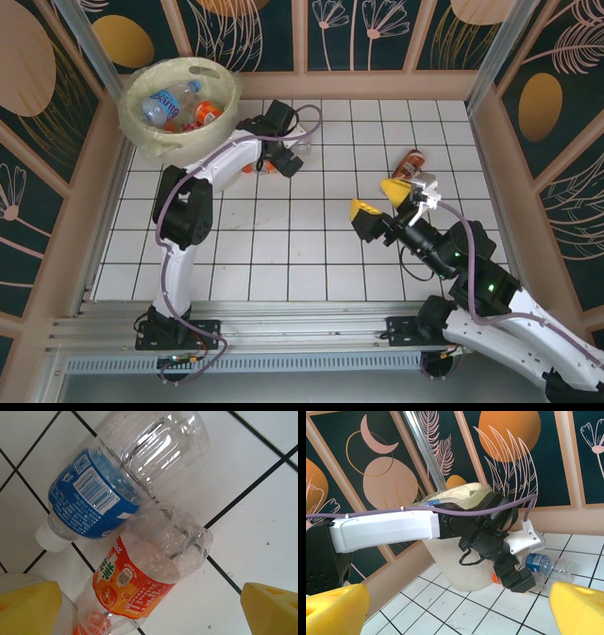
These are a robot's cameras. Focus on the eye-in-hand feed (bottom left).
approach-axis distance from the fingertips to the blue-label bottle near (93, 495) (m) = 0.051
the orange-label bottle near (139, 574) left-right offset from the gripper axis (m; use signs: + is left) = 0.007
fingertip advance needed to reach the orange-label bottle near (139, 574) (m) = 0.026
